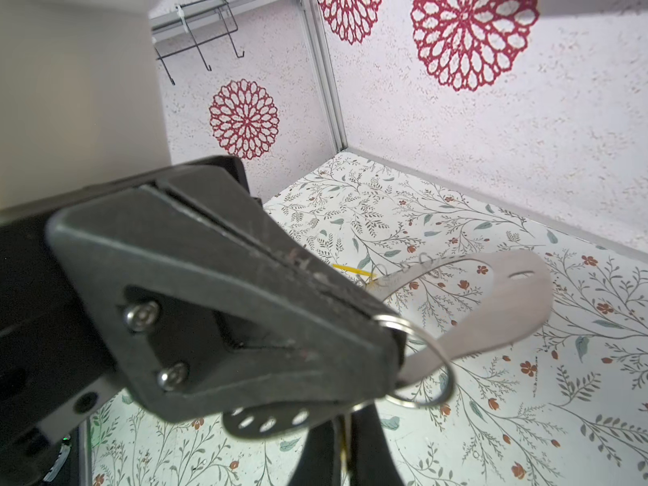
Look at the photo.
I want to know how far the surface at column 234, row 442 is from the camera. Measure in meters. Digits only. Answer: 0.354
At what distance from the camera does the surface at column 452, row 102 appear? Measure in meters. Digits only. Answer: 0.491
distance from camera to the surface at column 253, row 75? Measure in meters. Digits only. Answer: 0.634
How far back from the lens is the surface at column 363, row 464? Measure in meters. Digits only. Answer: 0.060
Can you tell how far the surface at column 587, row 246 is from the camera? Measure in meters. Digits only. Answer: 0.378
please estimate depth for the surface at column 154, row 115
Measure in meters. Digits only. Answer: 0.096
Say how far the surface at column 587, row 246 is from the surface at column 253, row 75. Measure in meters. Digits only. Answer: 0.716
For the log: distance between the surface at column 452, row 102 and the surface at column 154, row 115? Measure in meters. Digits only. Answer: 0.541
